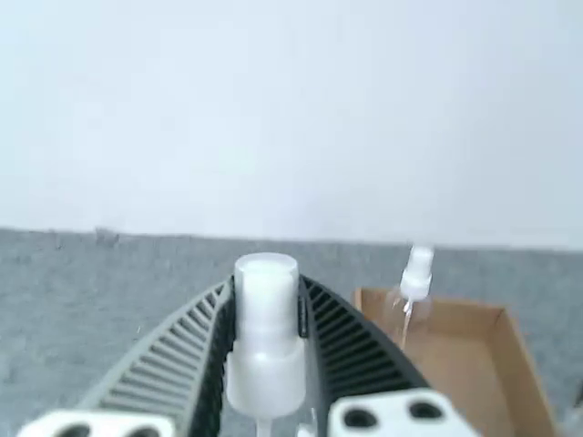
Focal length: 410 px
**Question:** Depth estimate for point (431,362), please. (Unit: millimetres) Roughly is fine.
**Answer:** 429

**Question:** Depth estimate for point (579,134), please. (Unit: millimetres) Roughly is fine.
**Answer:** 532

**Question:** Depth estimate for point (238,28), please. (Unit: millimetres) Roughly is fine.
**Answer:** 475

